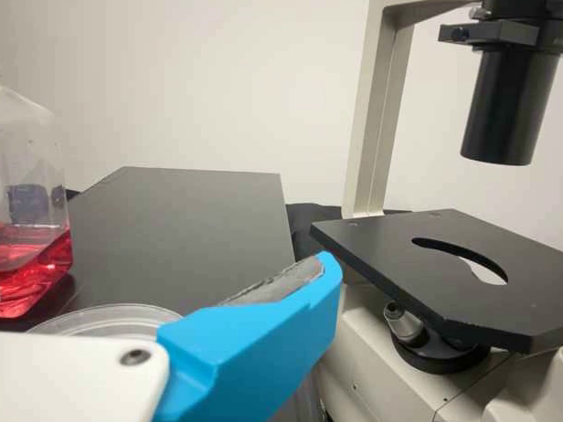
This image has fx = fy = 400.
The distance between the lens and pixel (428, 215) is 40.4 cm.
Measured from the camera, pixel (249, 104) is 101.8 cm away.
Along the optical axis, pixel (215, 89) is offset behind the lid seen at (109, 314) by 78.4 cm.
